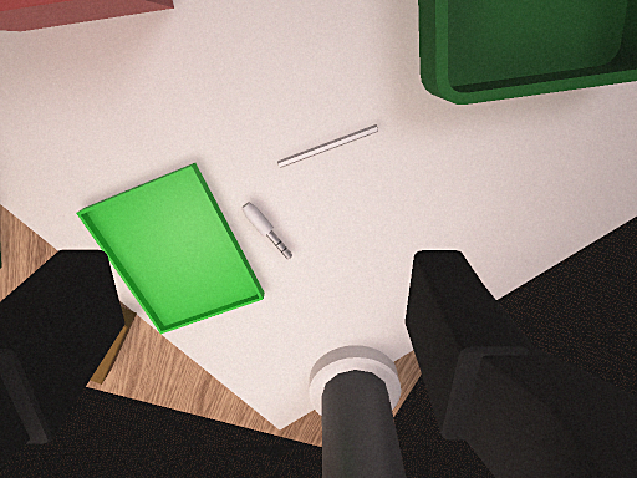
For this image, determine the depth of the tray located at column 173, row 249. Report lengths in centimetres.
That's 34.2 cm.

Estimate the real-world distance between the spot at pixel column 103, row 187 and the plug located at column 264, row 227. Report lengths in centimetres.
~13.1 cm

Depth reading at the spot at pixel column 464, row 115? Report lengths in centimetres.
Depth: 29.9 cm.

Report the point-to-point distance between the spot at pixel column 464, row 115 and the tray located at column 173, row 249. Report lengths in centimetres.
roughly 25.6 cm

what is distance of the spot at pixel column 120, row 456 to the camera
Report lengths in centimetres.
Maybe 172.7 cm.

Report the depth value at the plug located at column 264, row 227. Report lengths in centimetres.
Depth: 32.5 cm.

the depth at the spot at pixel column 268, row 91? Report lengths in centimetres.
Estimated at 29.2 cm.

What's the z-distance of the spot at pixel column 307, row 469 from the camera? Report lengths in centimetres.
Roughly 177.0 cm from the viewpoint.

